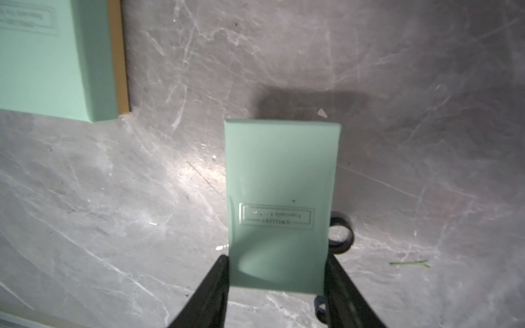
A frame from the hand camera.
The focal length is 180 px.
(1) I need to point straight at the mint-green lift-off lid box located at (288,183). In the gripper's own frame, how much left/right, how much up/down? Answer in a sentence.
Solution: Aligning the claw with the mint-green lift-off lid box located at (288,183) in the end effector's frame takes 0.3 inches to the right and 1.7 inches up.
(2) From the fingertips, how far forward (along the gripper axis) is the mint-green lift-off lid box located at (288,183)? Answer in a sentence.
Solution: Along the gripper's pointing direction, the mint-green lift-off lid box located at (288,183) lies ahead of the fingertips by 0.2 inches.
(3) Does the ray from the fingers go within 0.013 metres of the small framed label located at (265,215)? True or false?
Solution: false
